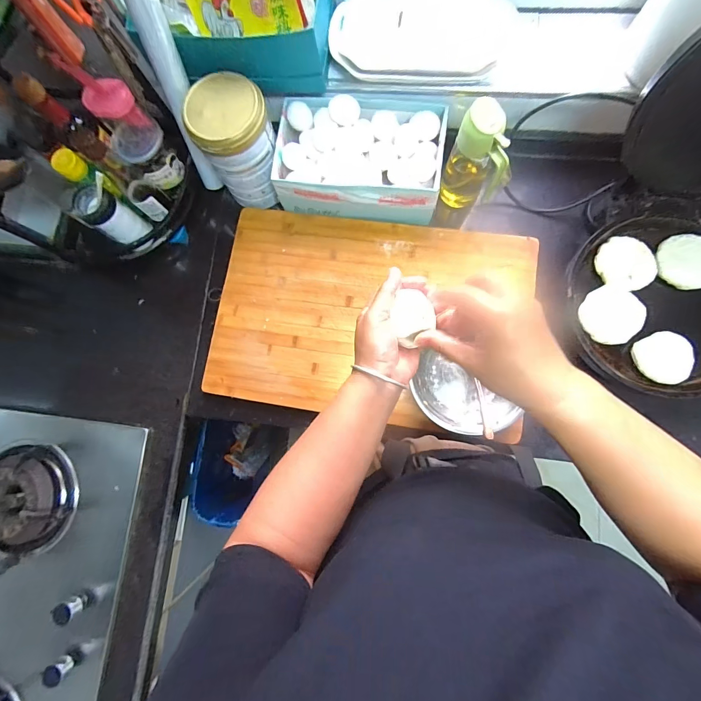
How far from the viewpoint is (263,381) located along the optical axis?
62.1 centimetres

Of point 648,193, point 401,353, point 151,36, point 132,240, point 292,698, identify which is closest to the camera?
point 292,698

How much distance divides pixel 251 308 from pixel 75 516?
504 mm

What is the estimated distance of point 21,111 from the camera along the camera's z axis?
50.5cm

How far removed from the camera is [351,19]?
481 mm

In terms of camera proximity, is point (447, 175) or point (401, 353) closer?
point (401, 353)

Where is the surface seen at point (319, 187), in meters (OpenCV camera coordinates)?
(-0.052, -0.270, 0.567)

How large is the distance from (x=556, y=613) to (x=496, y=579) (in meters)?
0.03

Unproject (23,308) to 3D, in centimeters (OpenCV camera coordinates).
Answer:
(-71.7, -9.2, 75.0)

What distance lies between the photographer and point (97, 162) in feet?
1.72

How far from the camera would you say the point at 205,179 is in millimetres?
663

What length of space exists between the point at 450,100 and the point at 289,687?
0.70 meters

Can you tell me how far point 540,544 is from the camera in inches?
9.95

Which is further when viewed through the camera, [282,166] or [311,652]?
[282,166]

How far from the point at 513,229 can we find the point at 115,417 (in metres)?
0.84

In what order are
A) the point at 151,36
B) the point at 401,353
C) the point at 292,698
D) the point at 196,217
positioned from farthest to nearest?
the point at 196,217, the point at 151,36, the point at 401,353, the point at 292,698

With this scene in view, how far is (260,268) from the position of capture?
0.64 meters

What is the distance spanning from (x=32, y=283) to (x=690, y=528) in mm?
1083

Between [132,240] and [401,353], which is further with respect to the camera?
[132,240]

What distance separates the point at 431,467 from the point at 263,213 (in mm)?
534

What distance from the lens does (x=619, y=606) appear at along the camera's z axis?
20.0 cm

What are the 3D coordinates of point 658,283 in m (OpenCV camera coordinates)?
(0.497, -0.108, 0.551)

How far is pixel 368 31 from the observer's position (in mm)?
493
